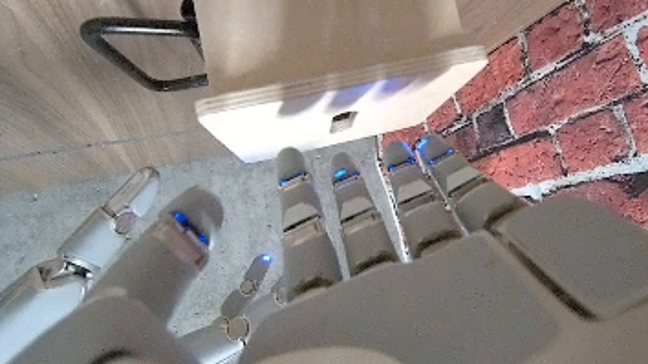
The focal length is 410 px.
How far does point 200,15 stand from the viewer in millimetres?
203

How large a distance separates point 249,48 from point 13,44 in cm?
22.2

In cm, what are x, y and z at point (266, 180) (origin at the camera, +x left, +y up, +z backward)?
(9.6, 0.4, -74.7)

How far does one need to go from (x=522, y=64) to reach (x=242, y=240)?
51.1cm

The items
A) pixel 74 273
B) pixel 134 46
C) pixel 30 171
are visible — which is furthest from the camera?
pixel 30 171

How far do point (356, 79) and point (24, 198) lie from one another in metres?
0.74

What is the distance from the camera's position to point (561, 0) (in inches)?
17.55

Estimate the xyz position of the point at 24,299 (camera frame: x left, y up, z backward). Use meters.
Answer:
(0.153, -0.055, -0.239)

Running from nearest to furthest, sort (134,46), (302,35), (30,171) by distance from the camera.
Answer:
(302,35) → (134,46) → (30,171)

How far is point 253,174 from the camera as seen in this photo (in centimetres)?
74.5

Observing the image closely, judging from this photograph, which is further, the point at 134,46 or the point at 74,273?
the point at 134,46

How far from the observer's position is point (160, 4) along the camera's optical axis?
0.993 feet

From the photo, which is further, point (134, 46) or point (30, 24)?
point (134, 46)

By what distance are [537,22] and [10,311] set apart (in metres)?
0.57

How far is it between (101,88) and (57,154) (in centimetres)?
23.0

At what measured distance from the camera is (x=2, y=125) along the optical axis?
1.533 feet

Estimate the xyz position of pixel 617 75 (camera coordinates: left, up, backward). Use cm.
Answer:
(-33.1, 11.0, -41.6)

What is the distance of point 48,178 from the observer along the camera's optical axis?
27.66 inches

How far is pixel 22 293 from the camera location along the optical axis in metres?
0.24

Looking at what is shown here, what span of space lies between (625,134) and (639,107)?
0.111 feet

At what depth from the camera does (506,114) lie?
587 mm

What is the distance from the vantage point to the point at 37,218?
73.7 cm
